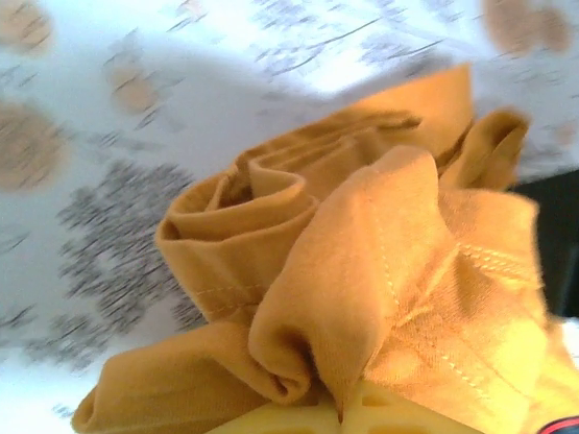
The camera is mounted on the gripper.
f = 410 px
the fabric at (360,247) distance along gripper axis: 0.3 inches
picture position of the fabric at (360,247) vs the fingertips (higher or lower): higher
